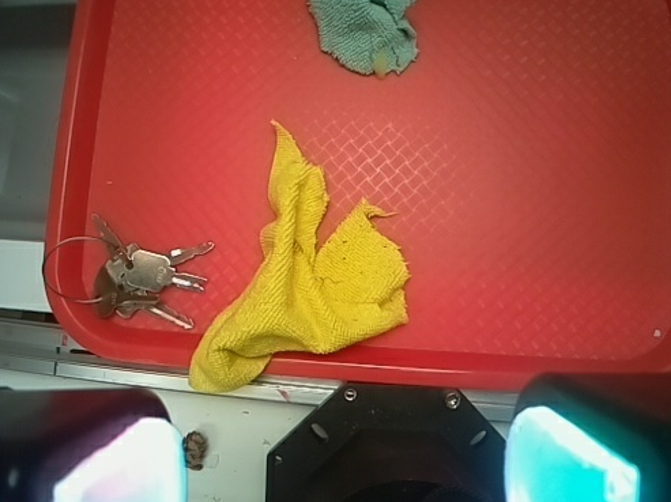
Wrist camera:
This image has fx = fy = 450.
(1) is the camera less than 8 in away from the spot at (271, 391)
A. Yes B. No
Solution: B
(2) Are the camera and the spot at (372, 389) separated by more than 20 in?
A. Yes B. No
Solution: B
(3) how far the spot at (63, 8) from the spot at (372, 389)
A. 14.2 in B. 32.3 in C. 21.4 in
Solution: A
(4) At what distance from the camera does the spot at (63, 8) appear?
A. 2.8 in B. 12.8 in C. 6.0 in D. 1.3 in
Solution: B
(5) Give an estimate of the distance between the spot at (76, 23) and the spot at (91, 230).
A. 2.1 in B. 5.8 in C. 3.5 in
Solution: B
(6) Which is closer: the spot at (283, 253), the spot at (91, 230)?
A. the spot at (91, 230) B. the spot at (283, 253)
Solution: B
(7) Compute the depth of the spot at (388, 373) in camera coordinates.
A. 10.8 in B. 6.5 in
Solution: A
